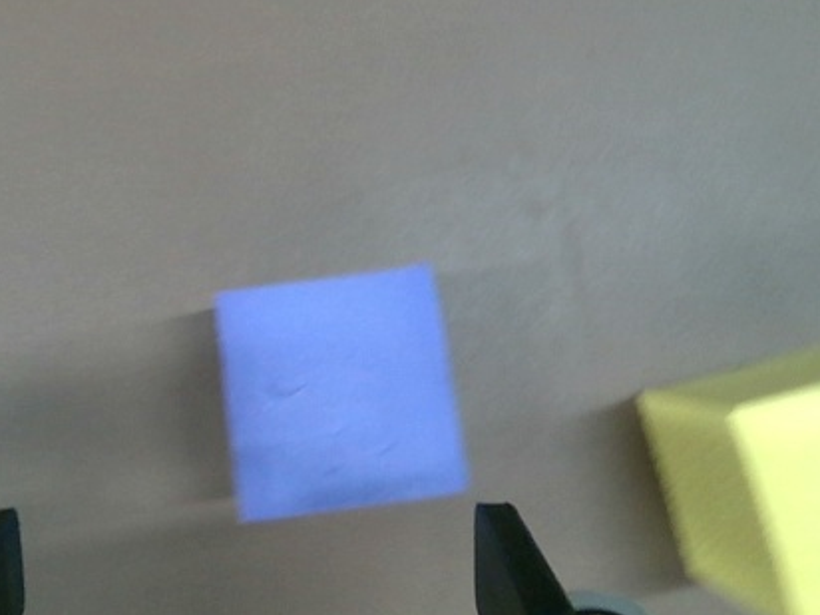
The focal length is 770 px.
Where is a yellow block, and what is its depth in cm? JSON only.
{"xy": [793, 460], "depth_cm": 19.9}
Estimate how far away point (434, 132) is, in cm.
27.0
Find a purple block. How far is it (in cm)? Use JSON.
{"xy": [337, 365], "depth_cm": 20.1}
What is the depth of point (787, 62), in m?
0.27
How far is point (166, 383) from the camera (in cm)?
26.1
